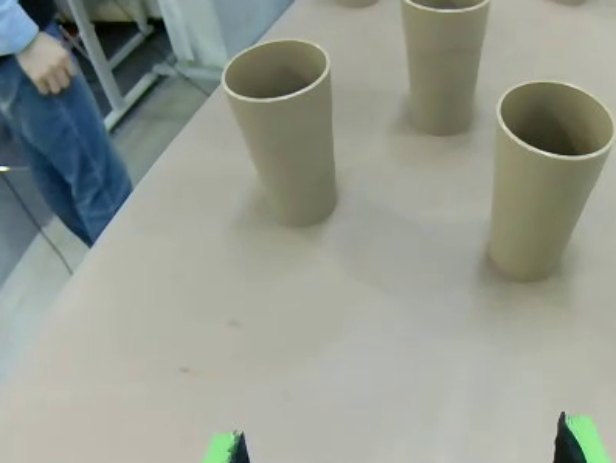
Quick one: depth of the point at <450, 356>?
A) 43.5cm B) 98.7cm C) 65.5cm D) 28.9cm
=> A) 43.5cm
How far are the point at <450, 356> and the point at <298, 8> from each other?
A) 61.1cm B) 23.6cm C) 38.0cm D) 98.4cm
=> A) 61.1cm
How far does the point at <484, 378> lie from the point of view of this shot?
A) 41.9cm B) 84.9cm
=> A) 41.9cm
Along the viewing direction, how far away is the point at <486, 53>?
A) 49.6cm B) 69.4cm C) 35.4cm D) 97.3cm
=> B) 69.4cm
the camera and the point at <429, 153> more than 20cm apart?
A) No B) Yes
=> B) Yes
What depth would a depth sensor at the camera report for the point at <151, 309>?
A) 50.7cm B) 101.7cm
=> A) 50.7cm
From the camera, how far is the point at <298, 8>?
A) 83.1cm B) 47.9cm C) 27.7cm
=> A) 83.1cm
what is distance of the point at <384, 437> to the camera
A) 40.1cm B) 26.4cm
=> A) 40.1cm
